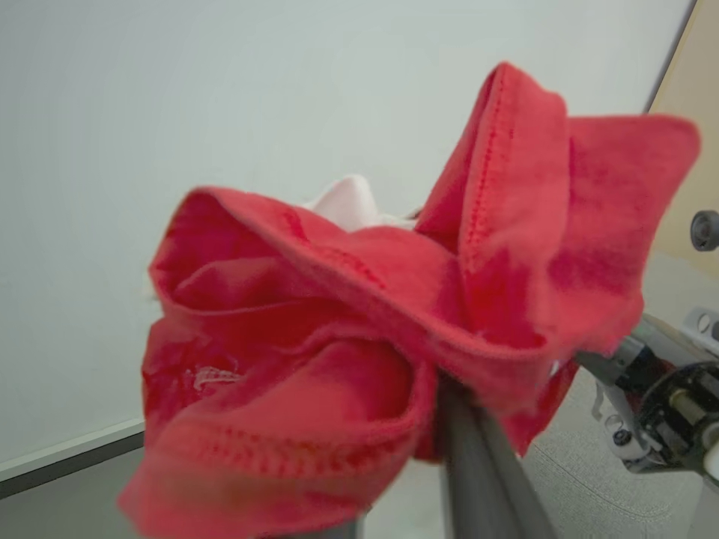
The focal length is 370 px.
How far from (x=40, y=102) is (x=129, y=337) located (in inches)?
12.97

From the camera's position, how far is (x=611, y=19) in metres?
0.97

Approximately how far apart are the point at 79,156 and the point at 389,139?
1.563 ft

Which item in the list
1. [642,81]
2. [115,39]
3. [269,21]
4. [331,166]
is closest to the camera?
[115,39]

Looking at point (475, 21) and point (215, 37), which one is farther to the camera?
point (475, 21)

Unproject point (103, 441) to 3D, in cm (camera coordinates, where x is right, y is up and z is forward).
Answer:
(-42.7, -28.8, 61.8)

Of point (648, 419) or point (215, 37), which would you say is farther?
point (215, 37)

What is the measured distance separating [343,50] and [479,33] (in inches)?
12.84

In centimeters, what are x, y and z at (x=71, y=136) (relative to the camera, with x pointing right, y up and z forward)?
(-32.7, 15.1, 43.6)

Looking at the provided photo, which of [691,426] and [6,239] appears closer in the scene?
[691,426]

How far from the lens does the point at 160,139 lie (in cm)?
49.0

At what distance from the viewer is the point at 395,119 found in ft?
2.28

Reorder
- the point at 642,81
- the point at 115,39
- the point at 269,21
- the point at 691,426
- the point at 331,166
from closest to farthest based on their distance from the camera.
the point at 691,426 < the point at 115,39 < the point at 269,21 < the point at 331,166 < the point at 642,81

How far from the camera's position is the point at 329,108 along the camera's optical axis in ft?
2.00

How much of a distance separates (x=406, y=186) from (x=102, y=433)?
2.348 ft

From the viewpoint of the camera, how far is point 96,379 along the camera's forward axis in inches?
22.49

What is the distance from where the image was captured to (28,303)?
1.566 ft

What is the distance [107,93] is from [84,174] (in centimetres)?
9.9

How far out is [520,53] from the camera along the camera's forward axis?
31.86 inches

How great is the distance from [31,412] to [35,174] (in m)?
0.35

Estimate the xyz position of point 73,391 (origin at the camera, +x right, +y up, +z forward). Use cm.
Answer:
(-42.6, -18.2, 55.6)

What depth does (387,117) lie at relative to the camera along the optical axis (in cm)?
68.1

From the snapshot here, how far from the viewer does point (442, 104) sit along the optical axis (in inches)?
29.33
